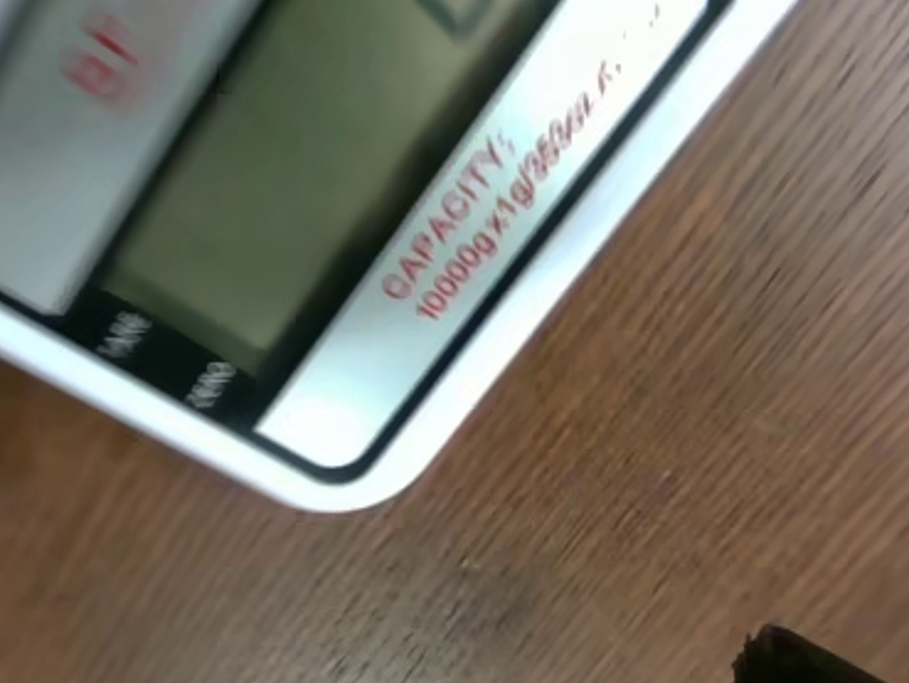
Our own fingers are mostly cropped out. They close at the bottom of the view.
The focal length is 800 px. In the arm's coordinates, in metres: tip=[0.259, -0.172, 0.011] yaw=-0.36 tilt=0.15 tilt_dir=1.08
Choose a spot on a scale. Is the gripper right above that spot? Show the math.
Scale: pixel (240, 168)
Spot straight below the gripper: (367, 567)
Error right in the image ≈ -0.013 m
Error up in the image ≈ 0.057 m
Image right, in the arm's axes = (cos(yaw), sin(yaw)) = (cos(-0.36), sin(-0.36)) = (0.936, -0.352)
Image up, in the arm's axes = (-sin(yaw), cos(yaw)) = (0.352, 0.936)
Move = error right × image right + error up × image up = -0.013 × (0.936, -0.352) + 0.057 × (0.352, 0.936) = (0.008, 0.058) m
New position = tip + move = (0.259, -0.172) + (0.008, 0.058) = (0.267, -0.114) m
Distance to move = √(0.008² + 0.058²) = 0.059 m
Lined up (within 0.02 m)? 0.059 ≥ 0.02, so no
